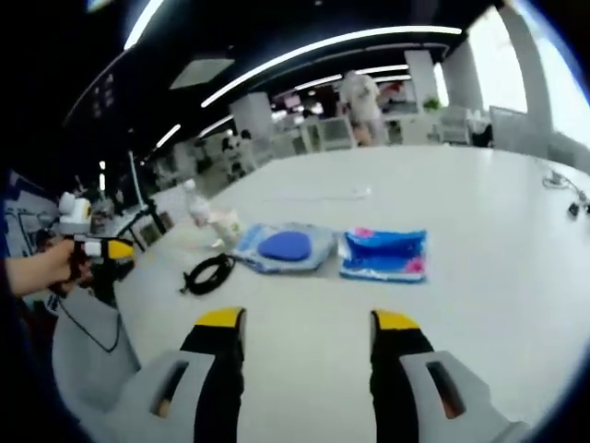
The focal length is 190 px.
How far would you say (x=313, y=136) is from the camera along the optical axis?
3.531 meters

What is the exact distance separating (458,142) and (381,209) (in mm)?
2987

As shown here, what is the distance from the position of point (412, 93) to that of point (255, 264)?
5.365m

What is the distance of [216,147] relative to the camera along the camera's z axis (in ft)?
14.970

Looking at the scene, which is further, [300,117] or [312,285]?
[300,117]

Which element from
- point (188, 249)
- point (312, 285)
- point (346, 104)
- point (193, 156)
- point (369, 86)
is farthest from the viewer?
point (193, 156)

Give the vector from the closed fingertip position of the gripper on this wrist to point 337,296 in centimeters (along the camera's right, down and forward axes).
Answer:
(3.4, 4.2, 12.3)

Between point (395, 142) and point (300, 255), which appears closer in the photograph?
point (300, 255)

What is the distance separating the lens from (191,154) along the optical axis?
4399 millimetres

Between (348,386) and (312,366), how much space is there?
1.82 inches

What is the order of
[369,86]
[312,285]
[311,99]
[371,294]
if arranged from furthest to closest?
[311,99], [369,86], [312,285], [371,294]

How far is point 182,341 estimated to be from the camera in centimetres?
22.7

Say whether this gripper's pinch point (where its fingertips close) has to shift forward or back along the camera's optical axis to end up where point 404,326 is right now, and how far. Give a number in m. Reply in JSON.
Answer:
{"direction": "back", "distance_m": 0.049}

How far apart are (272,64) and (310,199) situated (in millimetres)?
4398

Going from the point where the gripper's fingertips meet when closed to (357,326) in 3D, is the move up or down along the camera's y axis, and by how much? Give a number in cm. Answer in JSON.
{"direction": "down", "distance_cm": 6.5}

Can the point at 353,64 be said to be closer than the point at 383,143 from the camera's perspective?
No

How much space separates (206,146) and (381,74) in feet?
16.385

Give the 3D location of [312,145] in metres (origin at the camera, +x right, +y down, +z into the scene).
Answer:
(0.155, -1.580, 3.655)

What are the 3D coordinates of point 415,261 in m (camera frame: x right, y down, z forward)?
(0.161, 0.053, 0.249)

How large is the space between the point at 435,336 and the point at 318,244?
0.800 feet

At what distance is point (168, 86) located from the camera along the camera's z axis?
2.110 meters

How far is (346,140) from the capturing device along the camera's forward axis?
222.0 centimetres

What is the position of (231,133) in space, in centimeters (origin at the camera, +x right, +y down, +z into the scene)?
(-197.8, -250.7, 466.9)

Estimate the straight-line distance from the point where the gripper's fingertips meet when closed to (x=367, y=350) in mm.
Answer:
110

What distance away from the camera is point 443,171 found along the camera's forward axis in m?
0.489

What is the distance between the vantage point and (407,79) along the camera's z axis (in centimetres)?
339.0

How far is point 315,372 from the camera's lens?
0.548ft
